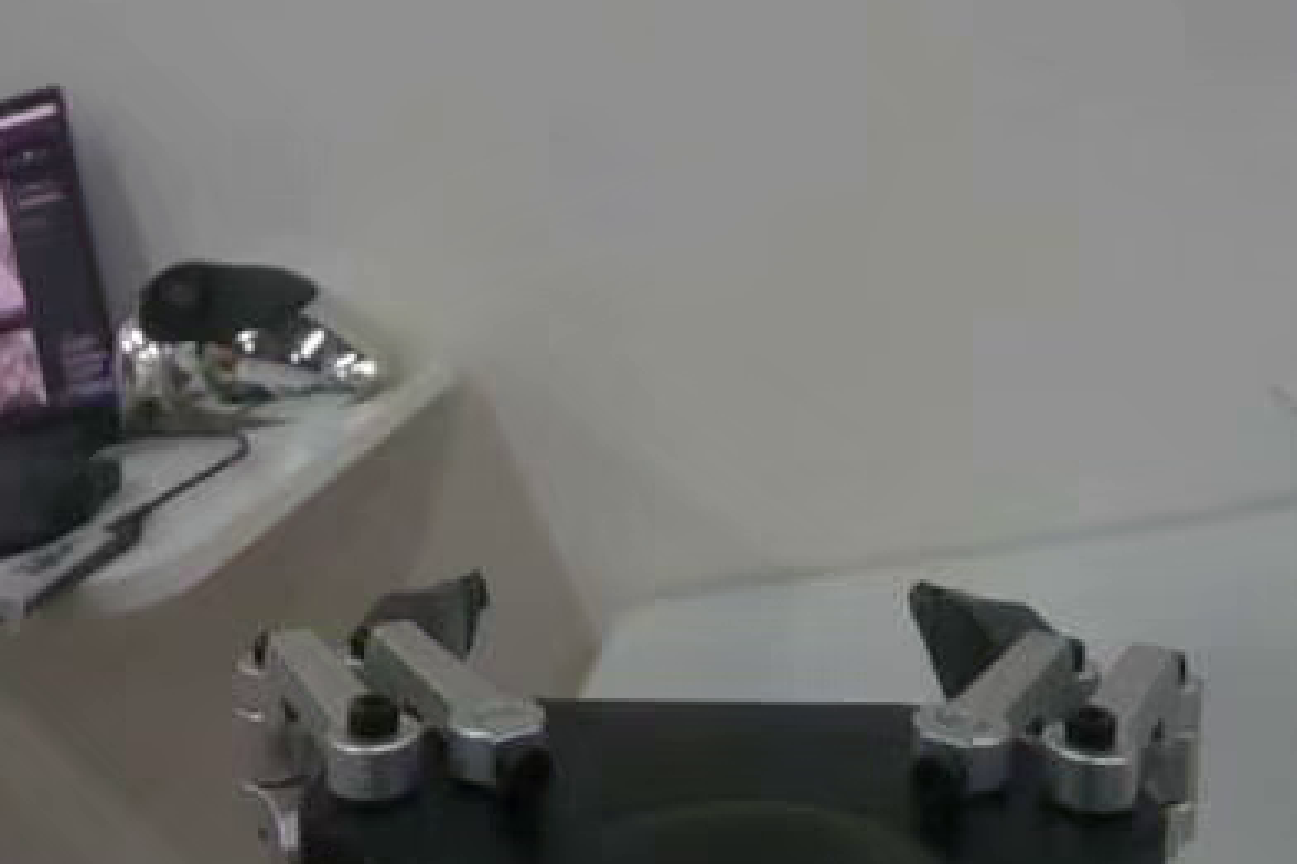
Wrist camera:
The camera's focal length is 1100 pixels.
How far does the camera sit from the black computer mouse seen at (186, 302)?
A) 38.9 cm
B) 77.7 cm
B
